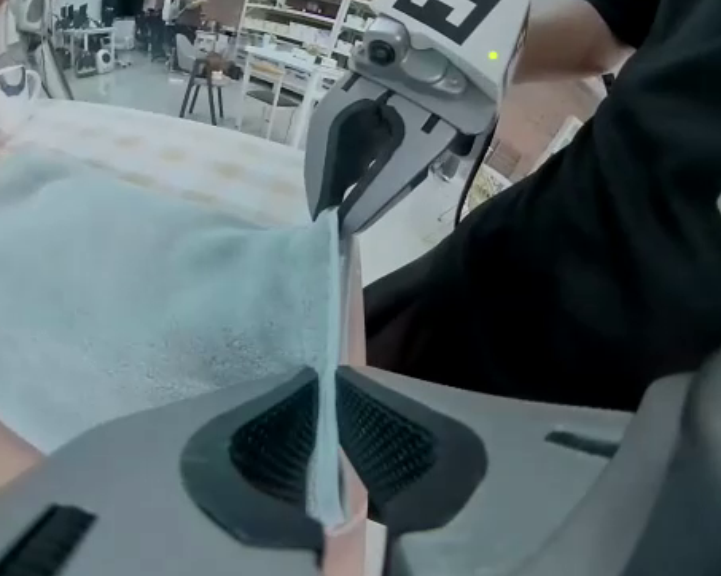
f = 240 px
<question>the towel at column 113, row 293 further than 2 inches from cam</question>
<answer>yes</answer>
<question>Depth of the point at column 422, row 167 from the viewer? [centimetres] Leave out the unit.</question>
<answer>13.0</answer>
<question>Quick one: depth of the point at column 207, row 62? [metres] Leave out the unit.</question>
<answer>1.176</answer>
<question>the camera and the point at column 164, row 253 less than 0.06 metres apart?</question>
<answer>no</answer>
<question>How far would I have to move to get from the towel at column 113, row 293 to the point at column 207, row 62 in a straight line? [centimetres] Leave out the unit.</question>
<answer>236.3</answer>
